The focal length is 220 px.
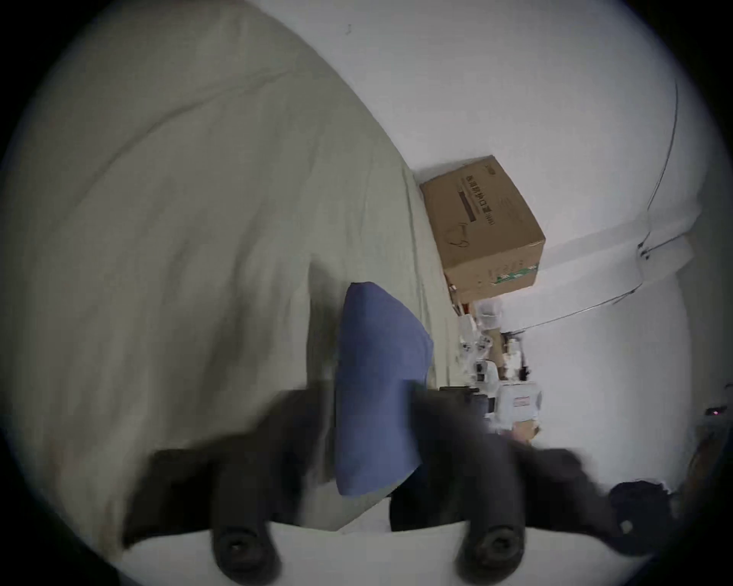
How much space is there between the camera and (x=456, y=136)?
0.854m

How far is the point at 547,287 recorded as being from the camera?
2040mm

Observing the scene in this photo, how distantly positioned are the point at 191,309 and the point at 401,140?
1.146 m

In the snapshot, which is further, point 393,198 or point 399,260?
point 393,198

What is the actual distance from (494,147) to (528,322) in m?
2.501

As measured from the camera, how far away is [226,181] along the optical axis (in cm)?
13.2

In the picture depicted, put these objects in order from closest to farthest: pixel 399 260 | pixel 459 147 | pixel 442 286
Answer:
pixel 399 260 → pixel 442 286 → pixel 459 147

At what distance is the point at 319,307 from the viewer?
7.49 inches

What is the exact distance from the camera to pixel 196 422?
0.254 ft

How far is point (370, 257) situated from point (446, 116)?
982 millimetres

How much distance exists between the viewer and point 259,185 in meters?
0.161

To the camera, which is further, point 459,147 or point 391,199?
point 459,147

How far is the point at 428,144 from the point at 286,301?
114.6 cm

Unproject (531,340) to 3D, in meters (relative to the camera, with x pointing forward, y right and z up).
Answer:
(2.485, 2.355, -0.671)

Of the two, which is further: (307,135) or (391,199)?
(391,199)

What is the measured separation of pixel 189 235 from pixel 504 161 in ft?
4.768

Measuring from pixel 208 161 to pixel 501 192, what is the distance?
3.783 feet

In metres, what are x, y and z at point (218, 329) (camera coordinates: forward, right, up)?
(0.108, -0.087, -0.021)

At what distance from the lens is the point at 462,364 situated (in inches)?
30.92

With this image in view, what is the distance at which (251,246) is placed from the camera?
144 mm

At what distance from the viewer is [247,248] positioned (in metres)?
0.140

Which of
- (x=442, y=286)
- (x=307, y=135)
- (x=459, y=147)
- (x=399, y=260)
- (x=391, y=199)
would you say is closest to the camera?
(x=307, y=135)

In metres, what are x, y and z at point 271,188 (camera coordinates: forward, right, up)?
(0.173, -0.088, 0.097)
